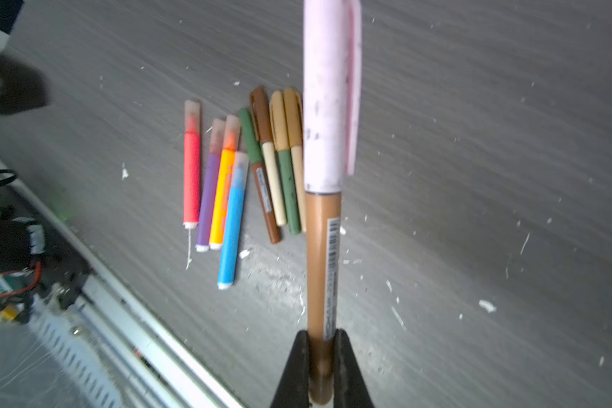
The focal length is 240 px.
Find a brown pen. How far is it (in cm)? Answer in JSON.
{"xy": [259, 173], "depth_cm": 24.2}
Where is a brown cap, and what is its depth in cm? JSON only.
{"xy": [259, 99], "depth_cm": 24.7}
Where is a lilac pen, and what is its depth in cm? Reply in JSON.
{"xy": [219, 124], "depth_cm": 25.6}
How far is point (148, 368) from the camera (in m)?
0.270
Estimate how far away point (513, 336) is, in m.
0.192
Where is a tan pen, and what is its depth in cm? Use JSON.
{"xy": [292, 96], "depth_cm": 23.9}
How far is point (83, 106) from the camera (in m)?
0.323
